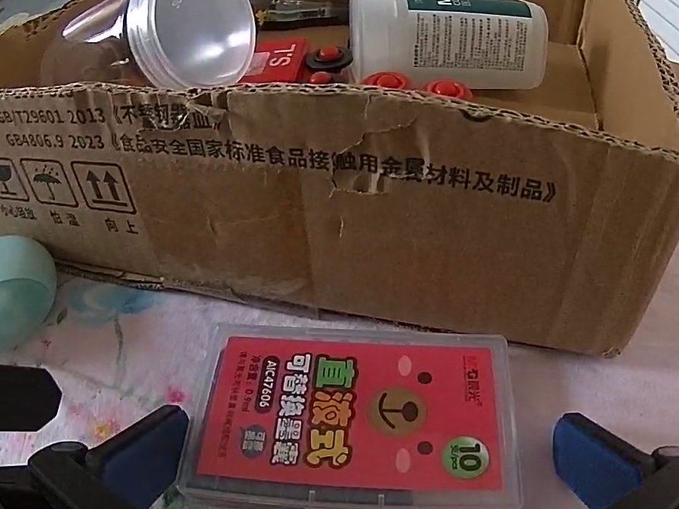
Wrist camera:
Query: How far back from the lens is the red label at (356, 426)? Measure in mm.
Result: roughly 144 millimeters
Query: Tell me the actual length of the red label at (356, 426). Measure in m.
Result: roughly 0.078 meters
